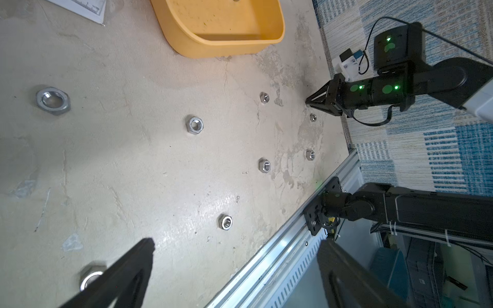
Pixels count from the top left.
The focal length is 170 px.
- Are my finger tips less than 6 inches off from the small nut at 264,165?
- No.
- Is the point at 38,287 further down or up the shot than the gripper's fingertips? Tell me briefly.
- In the shot, the point at 38,287 appears further down.
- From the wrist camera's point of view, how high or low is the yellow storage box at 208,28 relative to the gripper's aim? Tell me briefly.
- I'd say 5.1 inches up.
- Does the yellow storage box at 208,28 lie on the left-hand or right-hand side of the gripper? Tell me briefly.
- Left, that's it.
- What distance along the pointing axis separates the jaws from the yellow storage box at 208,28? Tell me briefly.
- 11.9 inches or so.
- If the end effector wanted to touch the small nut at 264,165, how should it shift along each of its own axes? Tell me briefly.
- Shift 2.1 inches right, 4.0 inches down and 9.7 inches forward.
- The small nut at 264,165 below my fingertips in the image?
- No.
